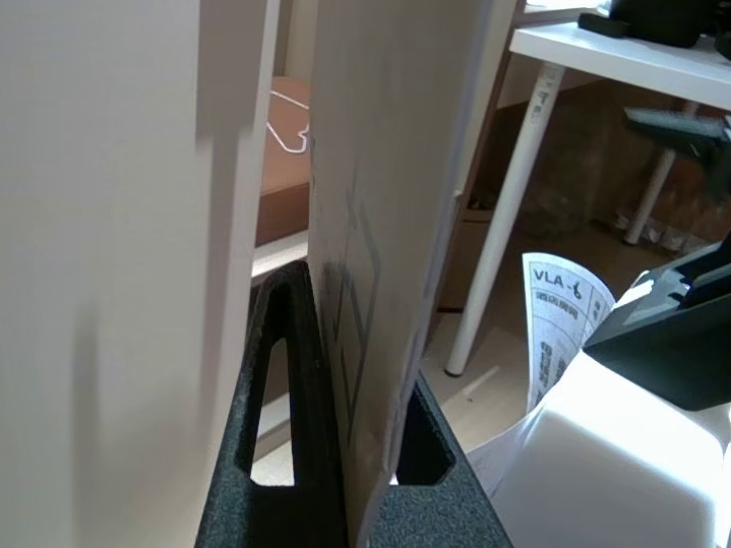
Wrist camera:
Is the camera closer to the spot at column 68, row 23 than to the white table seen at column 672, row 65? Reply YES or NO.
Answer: YES
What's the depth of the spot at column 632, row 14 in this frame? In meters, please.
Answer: It's 1.169 meters away.
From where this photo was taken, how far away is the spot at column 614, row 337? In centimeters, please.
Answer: Looks like 27.9 centimeters.
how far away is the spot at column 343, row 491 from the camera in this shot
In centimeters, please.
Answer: Roughly 8.6 centimeters from the viewpoint.
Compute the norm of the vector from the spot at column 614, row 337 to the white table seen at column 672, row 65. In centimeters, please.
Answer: 86.8 centimeters or so.
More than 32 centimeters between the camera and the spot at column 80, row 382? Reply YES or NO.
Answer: YES
